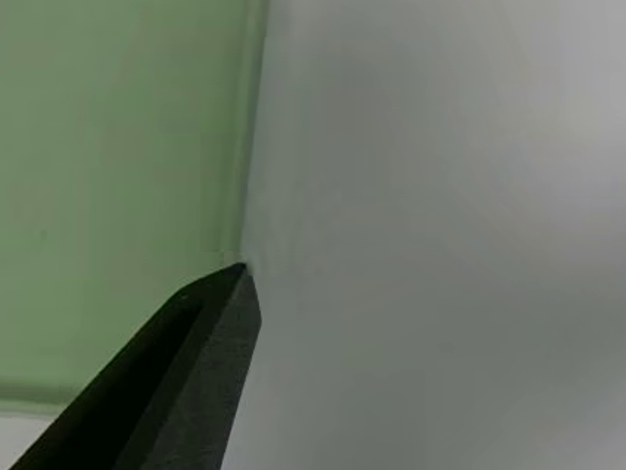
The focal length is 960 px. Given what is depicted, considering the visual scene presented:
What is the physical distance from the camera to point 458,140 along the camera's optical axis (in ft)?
0.874

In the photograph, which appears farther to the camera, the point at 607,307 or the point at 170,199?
the point at 170,199

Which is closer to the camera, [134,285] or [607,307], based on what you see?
[607,307]

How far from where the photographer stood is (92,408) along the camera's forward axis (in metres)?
0.096

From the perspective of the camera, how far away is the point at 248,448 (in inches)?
10.51

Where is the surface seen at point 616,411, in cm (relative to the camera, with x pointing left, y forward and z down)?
(-8.0, 24.1, 4.7)

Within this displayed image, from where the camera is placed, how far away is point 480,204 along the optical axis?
26.1 centimetres

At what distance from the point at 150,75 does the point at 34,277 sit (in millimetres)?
65

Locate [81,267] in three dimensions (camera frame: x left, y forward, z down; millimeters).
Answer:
(62, 287, 10)

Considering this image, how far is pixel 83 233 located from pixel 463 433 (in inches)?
4.71

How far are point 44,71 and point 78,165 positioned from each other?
0.029 metres

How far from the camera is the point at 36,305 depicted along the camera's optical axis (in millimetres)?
288

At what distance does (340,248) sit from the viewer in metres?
0.270

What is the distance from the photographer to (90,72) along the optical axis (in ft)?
0.970

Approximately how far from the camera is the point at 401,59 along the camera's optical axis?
0.902 feet

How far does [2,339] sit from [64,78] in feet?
0.246

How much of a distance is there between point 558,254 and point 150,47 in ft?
0.421

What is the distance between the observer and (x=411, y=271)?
26.3cm

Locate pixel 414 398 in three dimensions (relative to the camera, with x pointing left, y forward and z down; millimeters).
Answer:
(-27, 257, 44)
